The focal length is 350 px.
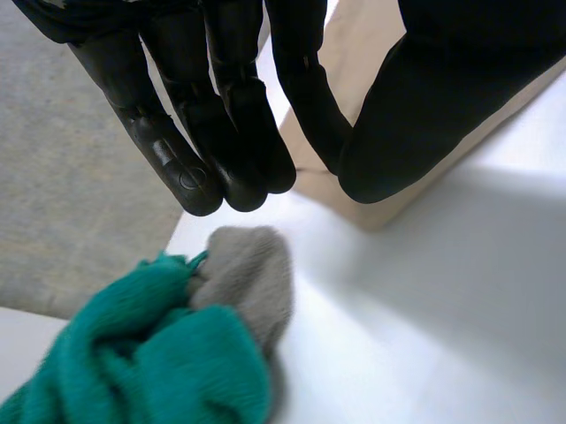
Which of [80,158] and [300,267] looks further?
[80,158]

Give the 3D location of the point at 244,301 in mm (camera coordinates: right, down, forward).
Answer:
(-29, 65, 259)

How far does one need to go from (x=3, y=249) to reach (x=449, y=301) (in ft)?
2.049

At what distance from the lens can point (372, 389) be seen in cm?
16.9

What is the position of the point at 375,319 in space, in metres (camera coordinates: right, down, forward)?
(0.049, 0.056, 0.185)

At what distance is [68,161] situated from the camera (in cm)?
53.7

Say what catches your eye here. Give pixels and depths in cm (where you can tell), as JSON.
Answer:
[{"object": "grey sock", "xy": [248, 274], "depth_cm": 27.3}, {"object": "khaki cloth", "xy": [358, 53]}]

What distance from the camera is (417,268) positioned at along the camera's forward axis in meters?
0.177

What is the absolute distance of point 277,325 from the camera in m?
0.240

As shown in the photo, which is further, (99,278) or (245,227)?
(99,278)

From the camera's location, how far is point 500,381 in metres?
0.130

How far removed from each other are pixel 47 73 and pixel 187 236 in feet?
1.013

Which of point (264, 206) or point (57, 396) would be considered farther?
point (264, 206)

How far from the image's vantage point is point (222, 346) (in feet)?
0.698

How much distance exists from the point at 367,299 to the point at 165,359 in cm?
12.7

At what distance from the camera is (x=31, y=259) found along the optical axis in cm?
54.7

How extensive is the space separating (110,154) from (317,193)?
430 millimetres

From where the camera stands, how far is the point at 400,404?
0.155 meters
